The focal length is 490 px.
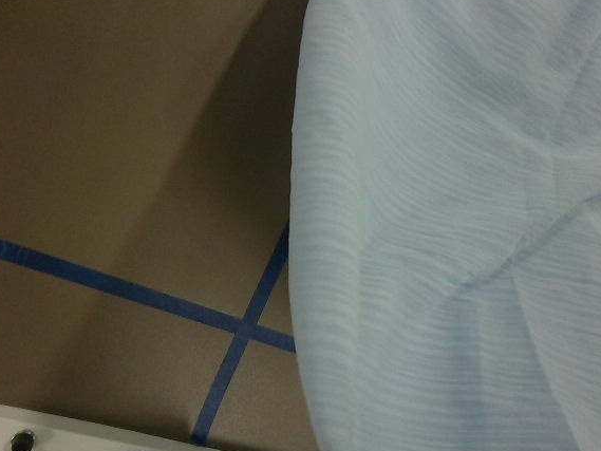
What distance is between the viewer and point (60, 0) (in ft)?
0.80

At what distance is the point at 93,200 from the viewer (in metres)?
0.26

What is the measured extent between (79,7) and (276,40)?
102 mm

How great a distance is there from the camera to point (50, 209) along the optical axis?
0.26m

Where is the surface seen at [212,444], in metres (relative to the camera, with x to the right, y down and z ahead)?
(-0.054, 0.134, 0.302)

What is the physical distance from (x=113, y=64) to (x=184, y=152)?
0.188 ft

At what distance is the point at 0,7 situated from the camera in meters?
0.23

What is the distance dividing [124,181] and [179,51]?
0.08 m

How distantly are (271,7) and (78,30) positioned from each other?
10.2cm

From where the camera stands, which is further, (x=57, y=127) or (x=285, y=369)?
(x=285, y=369)

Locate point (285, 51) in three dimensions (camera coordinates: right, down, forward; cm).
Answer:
(-0.8, -9.9, 27.9)

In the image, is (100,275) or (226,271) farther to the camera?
(226,271)

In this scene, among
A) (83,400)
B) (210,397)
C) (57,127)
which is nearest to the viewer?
(57,127)

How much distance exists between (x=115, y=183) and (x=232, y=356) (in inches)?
4.83

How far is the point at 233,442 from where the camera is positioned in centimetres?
30.6

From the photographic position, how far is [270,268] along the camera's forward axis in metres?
0.30

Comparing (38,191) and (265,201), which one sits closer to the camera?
(38,191)

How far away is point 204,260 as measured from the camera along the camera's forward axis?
0.29 meters

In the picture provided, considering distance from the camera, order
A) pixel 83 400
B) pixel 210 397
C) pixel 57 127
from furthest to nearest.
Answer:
pixel 210 397, pixel 83 400, pixel 57 127

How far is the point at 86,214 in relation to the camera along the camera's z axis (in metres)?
0.26

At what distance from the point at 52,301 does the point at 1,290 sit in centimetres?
2.4

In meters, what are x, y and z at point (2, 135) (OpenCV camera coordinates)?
(-0.147, -0.044, 0.243)

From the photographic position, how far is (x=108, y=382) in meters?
0.28
